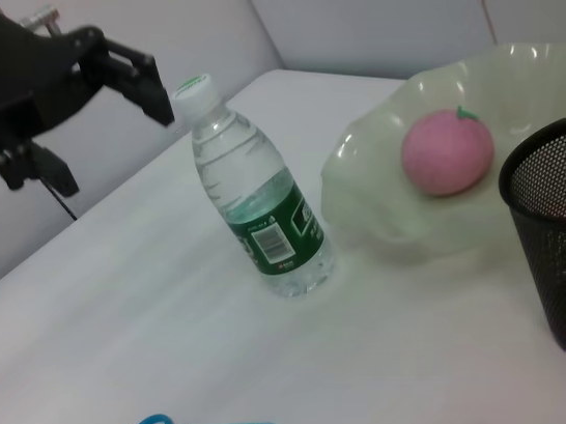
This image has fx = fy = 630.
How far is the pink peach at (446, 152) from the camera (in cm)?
46.5
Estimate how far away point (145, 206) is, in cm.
76.7
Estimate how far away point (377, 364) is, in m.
0.395
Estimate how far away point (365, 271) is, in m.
0.468
